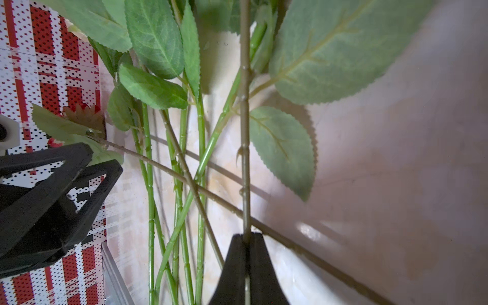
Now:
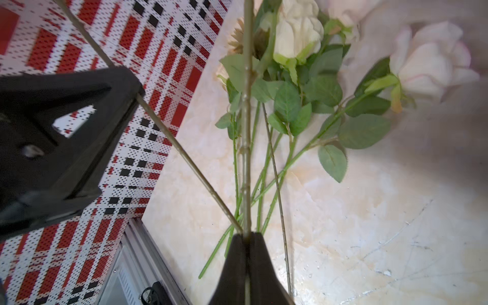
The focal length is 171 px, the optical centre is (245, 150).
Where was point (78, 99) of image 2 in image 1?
moved
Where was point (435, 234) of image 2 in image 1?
out of view
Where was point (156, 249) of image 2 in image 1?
[123, 281]
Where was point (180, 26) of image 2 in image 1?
out of view
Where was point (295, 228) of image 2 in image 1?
hidden
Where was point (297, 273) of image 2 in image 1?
out of view
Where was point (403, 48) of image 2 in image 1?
out of view
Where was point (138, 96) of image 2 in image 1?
moved
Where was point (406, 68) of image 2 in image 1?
out of view
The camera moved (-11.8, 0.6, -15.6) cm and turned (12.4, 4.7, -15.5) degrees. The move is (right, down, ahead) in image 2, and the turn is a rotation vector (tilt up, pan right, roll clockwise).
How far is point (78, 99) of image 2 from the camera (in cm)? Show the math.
Match in image 1: it moved, so can't triangulate
Depth ~ 11.4 cm
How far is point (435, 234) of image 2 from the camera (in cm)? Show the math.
Match in image 1: out of view, so can't triangulate
Depth ~ 18.0 cm
